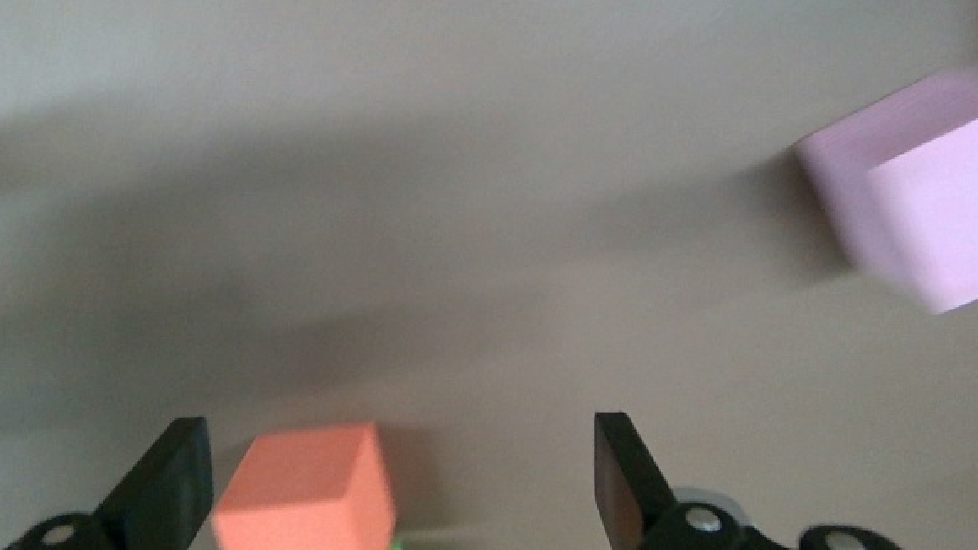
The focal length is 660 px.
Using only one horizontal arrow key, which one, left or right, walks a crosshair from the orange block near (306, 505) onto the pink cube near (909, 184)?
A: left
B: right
B
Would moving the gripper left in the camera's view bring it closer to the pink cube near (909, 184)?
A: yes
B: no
B
